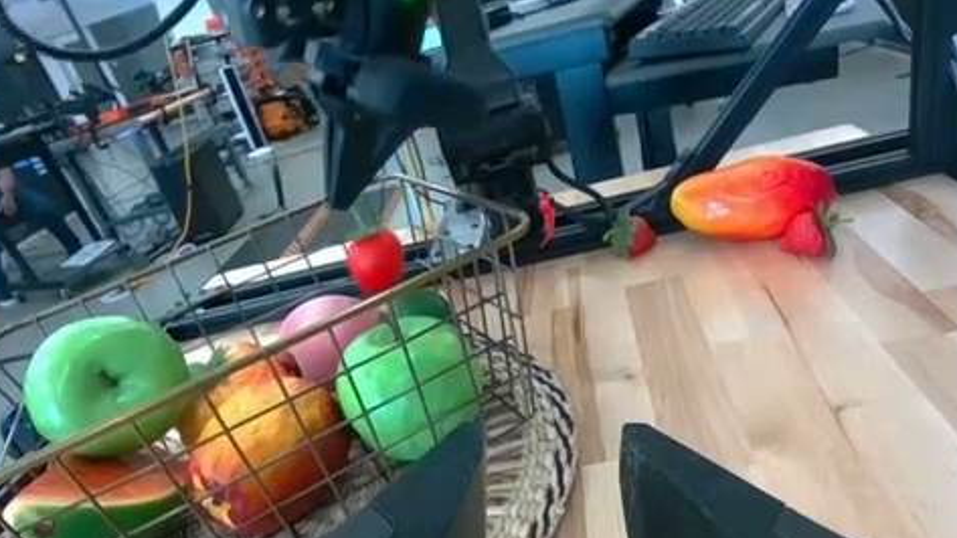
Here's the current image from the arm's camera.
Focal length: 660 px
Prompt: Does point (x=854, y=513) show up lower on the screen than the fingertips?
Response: Yes.

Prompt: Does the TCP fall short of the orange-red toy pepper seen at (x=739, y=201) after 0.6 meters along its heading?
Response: No.

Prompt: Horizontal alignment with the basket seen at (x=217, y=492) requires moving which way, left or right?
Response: Left.

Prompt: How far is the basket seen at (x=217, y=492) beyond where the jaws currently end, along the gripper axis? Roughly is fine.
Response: 18 centimeters.

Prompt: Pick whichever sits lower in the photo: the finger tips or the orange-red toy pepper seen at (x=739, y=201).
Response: The finger tips.

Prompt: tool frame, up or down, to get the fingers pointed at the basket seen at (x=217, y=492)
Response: Down.

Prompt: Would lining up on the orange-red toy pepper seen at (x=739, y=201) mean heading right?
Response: Yes.

